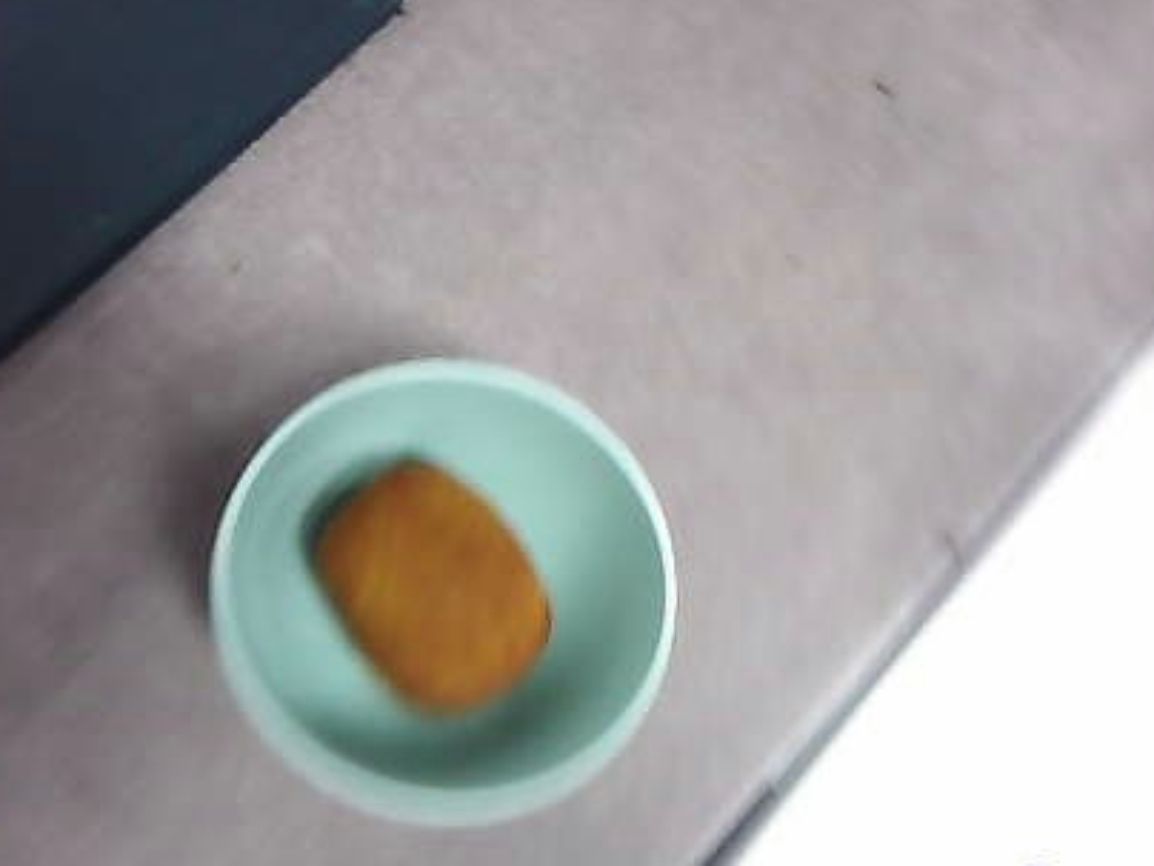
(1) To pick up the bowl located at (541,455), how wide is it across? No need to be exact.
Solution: 122 mm
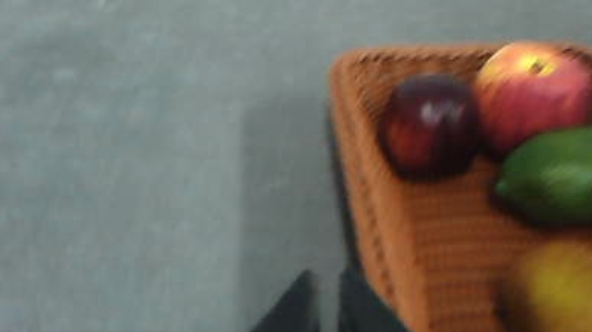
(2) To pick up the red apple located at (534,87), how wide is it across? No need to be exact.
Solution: 70 mm
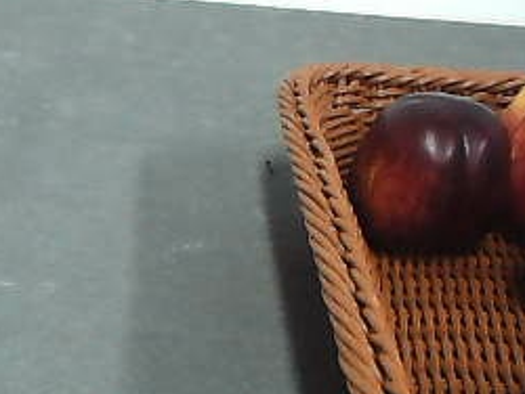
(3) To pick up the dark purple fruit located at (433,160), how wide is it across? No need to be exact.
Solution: 60 mm
